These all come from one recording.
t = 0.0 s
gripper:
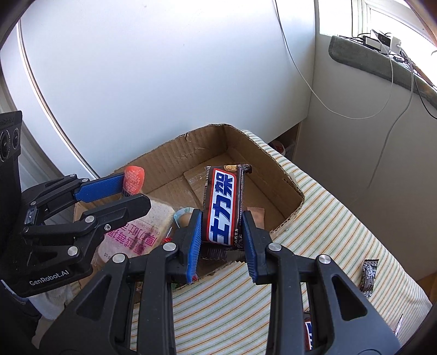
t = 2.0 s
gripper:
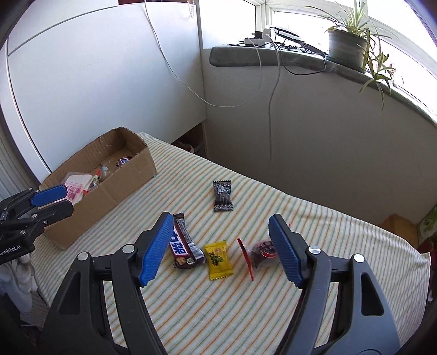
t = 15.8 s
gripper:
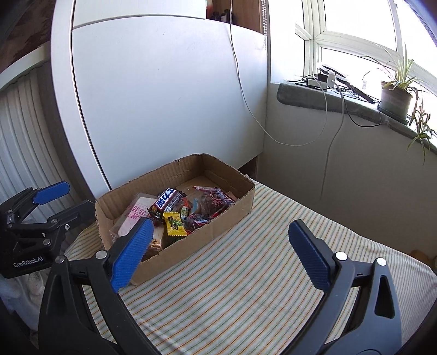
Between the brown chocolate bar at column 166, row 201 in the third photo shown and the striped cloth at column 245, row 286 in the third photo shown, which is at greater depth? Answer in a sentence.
That would be the brown chocolate bar.
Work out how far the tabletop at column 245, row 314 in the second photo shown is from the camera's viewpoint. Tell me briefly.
Depth: 13.8 cm.
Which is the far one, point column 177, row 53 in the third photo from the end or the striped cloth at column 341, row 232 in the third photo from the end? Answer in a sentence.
That would be point column 177, row 53 in the third photo from the end.
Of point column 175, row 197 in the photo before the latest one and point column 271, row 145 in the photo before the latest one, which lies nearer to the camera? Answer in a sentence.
The nearer one is point column 175, row 197 in the photo before the latest one.
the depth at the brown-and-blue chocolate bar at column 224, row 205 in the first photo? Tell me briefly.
Roughly 11.5 cm.
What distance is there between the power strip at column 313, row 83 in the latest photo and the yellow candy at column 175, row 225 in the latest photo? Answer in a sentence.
My estimate is 68.4 cm.
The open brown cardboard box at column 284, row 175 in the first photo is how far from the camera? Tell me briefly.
Roughly 16.6 cm.
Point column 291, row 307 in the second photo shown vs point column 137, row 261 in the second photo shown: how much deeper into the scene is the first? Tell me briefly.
Something like 7.0 cm.
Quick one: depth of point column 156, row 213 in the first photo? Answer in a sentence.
I'd say 18.7 cm.
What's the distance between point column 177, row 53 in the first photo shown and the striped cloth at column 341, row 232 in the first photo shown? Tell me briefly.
Somewhere around 33.3 cm.
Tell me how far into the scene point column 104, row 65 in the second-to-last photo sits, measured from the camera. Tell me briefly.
Close to 28.1 cm.
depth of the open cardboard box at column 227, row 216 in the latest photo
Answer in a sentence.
The open cardboard box at column 227, row 216 in the latest photo sits about 24.7 cm away.
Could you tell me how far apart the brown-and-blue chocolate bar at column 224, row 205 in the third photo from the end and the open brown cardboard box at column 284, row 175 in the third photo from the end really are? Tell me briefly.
approx 8.5 cm
